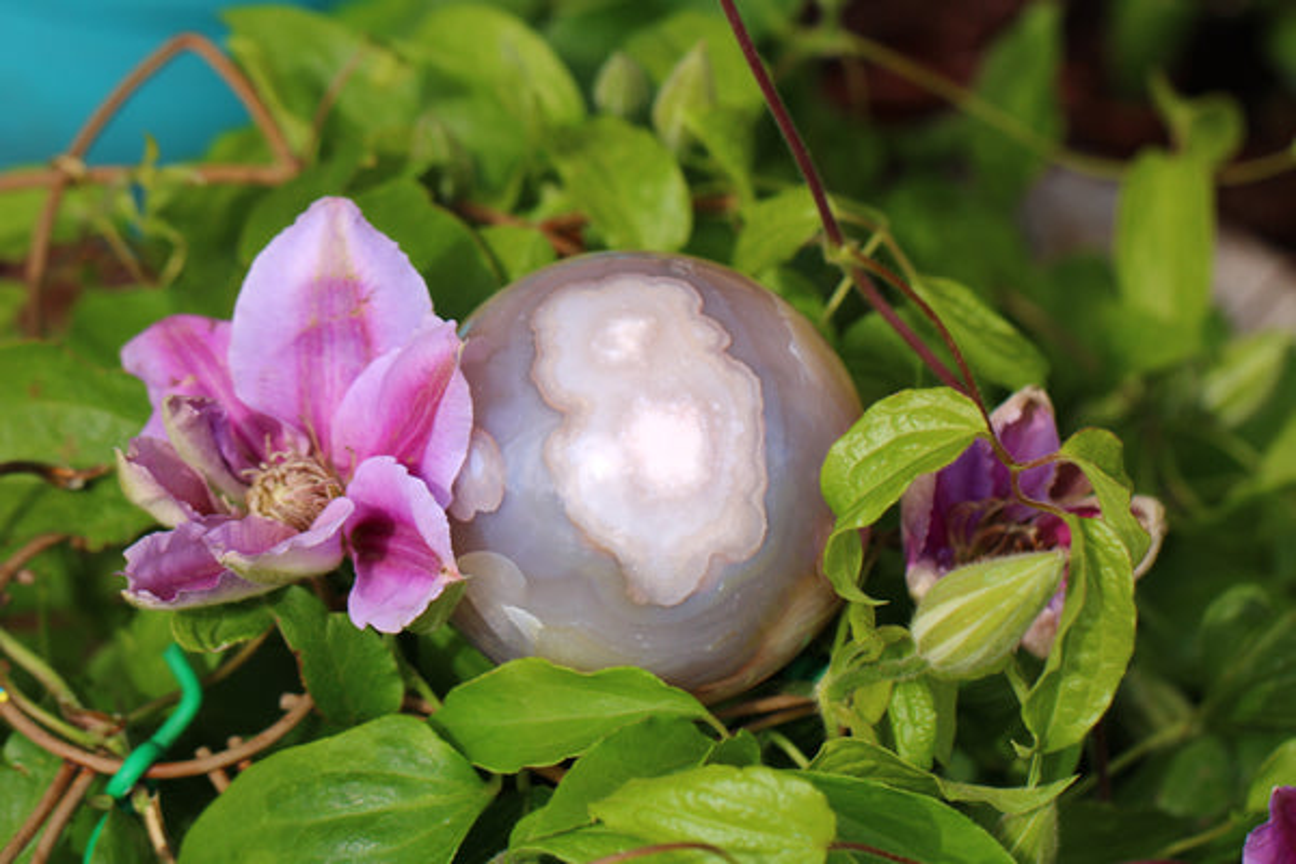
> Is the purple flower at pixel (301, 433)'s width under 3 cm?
no
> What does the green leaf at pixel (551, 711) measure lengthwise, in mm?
approx. 45 mm
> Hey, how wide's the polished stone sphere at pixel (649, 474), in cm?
approx. 7.2 cm
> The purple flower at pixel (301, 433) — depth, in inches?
approx. 13.1 in
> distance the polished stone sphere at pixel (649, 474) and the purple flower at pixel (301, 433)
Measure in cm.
approx. 7.0 cm
